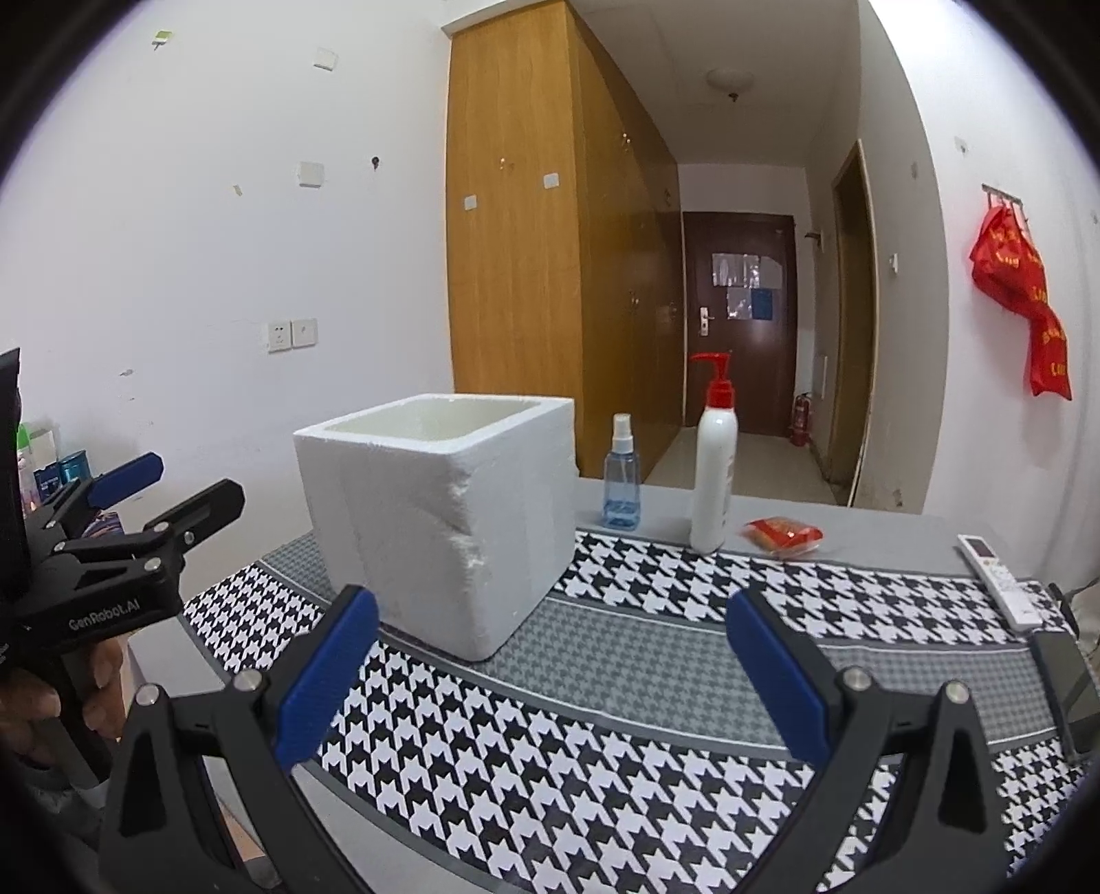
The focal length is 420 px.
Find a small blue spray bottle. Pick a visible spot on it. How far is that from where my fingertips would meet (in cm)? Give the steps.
Where the fingertips would meet: at (554, 584), depth ≈ 12.9 cm
Small blue spray bottle: at (620, 467), depth ≈ 45.6 cm
Forward = object depth - fingertip depth = 45.6 - 12.9 = 32.7 cm
Right of the fingertips ≈ 7.5 cm
Down from the fingertips ≈ -3.8 cm
Straight-line distance = sqrt(forward^2 + right^2 + down^2) = sqrt(32.7^2 + 7.5^2 + (-3.8)^2) = 33.8 cm
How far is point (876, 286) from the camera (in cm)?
140.0
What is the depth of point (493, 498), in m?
0.266
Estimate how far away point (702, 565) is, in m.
0.390
